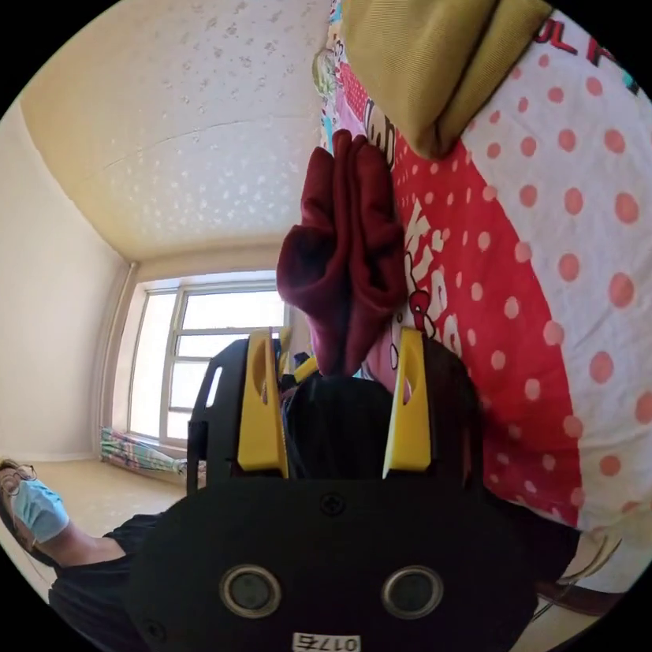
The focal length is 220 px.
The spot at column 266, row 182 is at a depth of 1.57 m.
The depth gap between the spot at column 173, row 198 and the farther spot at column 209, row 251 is 0.79 m.
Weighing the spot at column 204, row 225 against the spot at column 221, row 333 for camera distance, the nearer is the spot at column 204, row 225.
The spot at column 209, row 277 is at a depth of 2.33 m.
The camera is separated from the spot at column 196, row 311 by 2.37 m.
